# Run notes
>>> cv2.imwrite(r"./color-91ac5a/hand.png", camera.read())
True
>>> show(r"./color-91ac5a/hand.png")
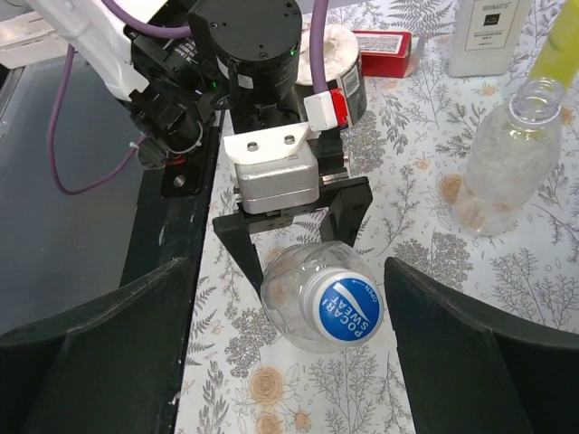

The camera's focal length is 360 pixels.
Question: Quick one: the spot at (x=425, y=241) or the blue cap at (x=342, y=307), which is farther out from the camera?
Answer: spot at (x=425, y=241)

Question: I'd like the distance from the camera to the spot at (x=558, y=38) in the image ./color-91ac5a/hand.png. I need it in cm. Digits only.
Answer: 33.0

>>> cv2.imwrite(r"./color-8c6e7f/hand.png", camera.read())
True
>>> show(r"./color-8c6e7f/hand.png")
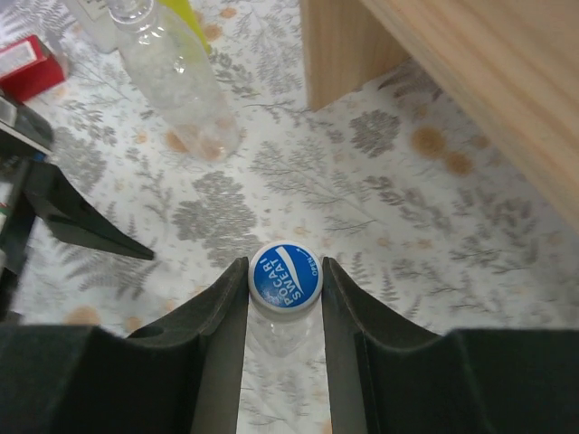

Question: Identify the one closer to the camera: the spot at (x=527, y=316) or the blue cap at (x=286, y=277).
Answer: blue cap at (x=286, y=277)

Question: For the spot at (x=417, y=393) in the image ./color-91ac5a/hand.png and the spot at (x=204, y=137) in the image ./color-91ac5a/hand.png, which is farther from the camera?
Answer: spot at (x=204, y=137) in the image ./color-91ac5a/hand.png

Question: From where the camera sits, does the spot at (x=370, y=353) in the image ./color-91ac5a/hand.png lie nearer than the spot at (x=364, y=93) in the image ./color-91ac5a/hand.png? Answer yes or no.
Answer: yes

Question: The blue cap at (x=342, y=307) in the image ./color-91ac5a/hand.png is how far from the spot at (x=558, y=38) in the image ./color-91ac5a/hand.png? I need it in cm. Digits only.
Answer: 36.5

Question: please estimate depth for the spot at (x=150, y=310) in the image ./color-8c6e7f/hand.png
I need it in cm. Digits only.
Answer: 37.2

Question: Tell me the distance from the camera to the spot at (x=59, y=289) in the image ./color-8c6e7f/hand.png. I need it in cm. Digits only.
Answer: 38.8

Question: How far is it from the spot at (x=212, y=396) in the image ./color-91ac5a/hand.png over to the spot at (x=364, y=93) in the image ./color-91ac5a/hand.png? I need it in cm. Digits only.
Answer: 43.6

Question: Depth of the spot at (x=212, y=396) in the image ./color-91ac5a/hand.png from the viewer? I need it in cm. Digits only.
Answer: 41.5

